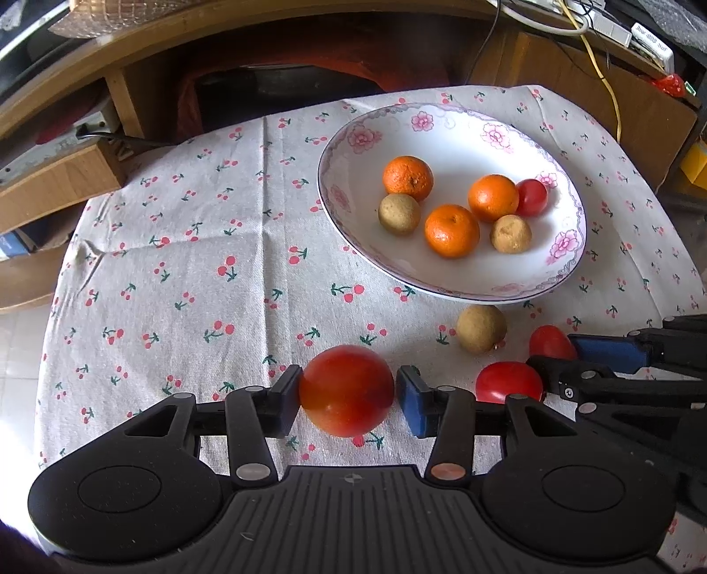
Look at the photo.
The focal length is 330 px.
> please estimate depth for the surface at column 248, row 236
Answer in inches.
It's about 8.3in away.
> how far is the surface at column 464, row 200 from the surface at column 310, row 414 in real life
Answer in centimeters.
Just about 17.7cm.
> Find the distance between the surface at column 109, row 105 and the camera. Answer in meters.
The camera is 0.219m from the surface at column 109, row 105.
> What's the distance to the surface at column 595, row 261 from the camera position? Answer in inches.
8.1in.
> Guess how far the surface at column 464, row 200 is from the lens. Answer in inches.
8.6in or so.
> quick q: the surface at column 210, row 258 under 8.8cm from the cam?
No
